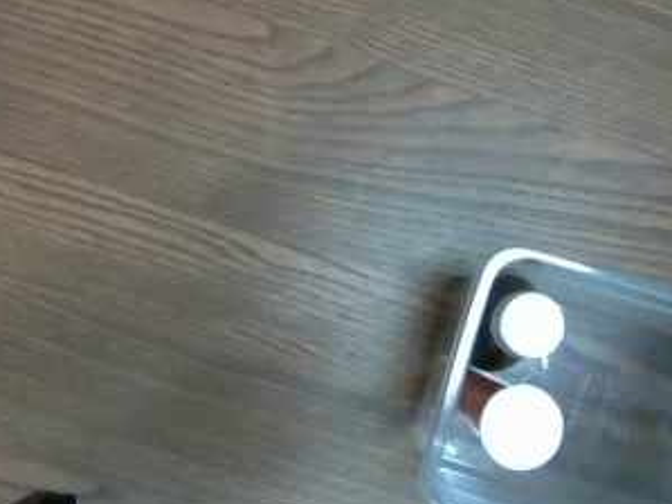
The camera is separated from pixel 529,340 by 31.7 centimetres.
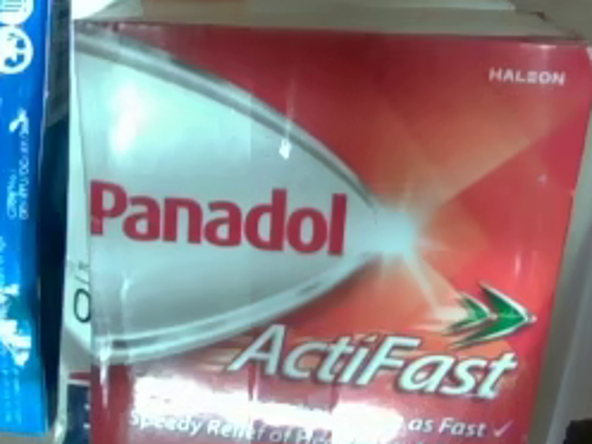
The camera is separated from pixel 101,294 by 11.8 centimetres.
